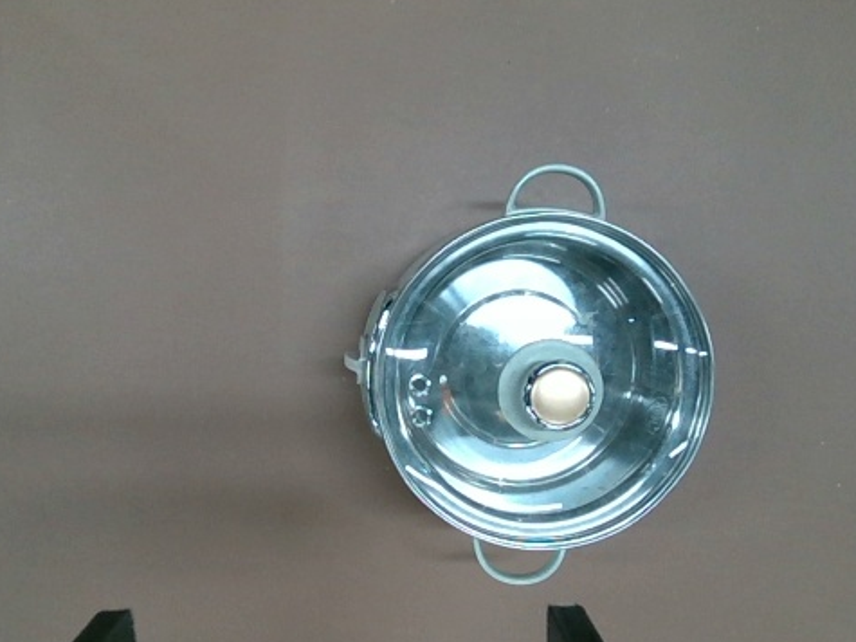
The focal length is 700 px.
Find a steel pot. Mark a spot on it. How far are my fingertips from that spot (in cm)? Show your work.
Where the fingertips would meet: at (342, 619), depth ≈ 16.4 cm
Steel pot: at (545, 390), depth ≈ 44.5 cm
Ahead = object depth − fingertip depth = 44.5 − 16.4 = 28.1 cm
Right of the fingertips ≈ 11.1 cm
Down from the fingertips ≈ -4.4 cm
Straight-line distance = √(ahead² + right² + down²) = √(28.1² + 11.1² + (-4.4)²) = 30.5 cm
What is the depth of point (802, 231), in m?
0.610
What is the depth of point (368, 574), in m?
0.646
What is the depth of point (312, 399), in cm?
63.0
